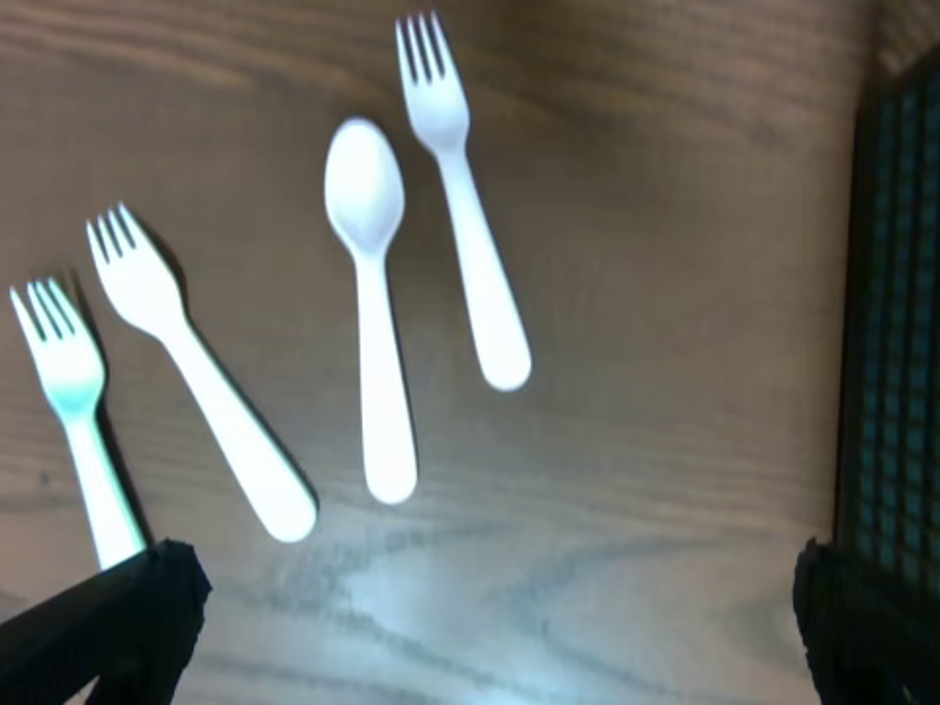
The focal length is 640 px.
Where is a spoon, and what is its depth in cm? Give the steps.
Position in the image: (363, 187)
Edges: (361, 118), (378, 499)
Size in pixels = sqrt((378 - 361)^2 + (499 - 118)^2) = 381 px
Actual size ≈ 16.4 cm
Depth = focal length * actual size / size in pixels = 640 * 16.4 / 381 = 27.5 cm
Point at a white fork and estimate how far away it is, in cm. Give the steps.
Position in the image: (138, 277)
Edges: (98, 218), (299, 539)
Size in pixels = sqrt((299 - 98)^2 + (539 - 218)^2) = 379 px
Actual size ≈ 16.1 cm
Depth = focal length * actual size / size in pixels = 640 * 16.1 / 379 = 27.2 cm
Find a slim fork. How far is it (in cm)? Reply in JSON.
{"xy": [59, 339], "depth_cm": 26.5}
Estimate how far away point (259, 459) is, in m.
0.272
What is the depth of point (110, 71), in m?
0.269
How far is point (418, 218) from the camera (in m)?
0.279
